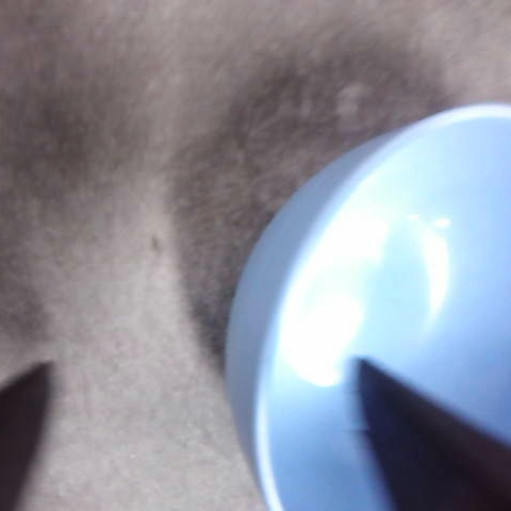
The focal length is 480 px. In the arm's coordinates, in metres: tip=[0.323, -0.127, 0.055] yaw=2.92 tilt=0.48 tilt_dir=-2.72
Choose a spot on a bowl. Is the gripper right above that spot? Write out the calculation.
Bowl: pixel (389, 286)
Spot straight below the gripper: (208, 372)
Gap right in the image ≈ 0.081 m
Gap up in the image ≈ 0.014 m
Image right, in the arm's axes = (cos(yaw), sin(yaw)) = (cos(2.92), sin(2.92)) = (-0.976, 0.220)
Image up, in the arm's axes = (-sin(yaw), cos(yaw)) = (-0.220, -0.976)
Move = gap right × image right + gap up × image up = 0.081 × (-0.976, 0.220) + 0.014 × (-0.220, -0.976) = (-0.082, 0.004) m
New position = tip + move = (0.323, -0.127) + (-0.082, 0.004) = (0.241, -0.123) m
Length of the move = √((-0.082)² + 0.004²) = 0.082 m
Lined up (within 0.02 m)? 0.082 ≥ 0.02, so no
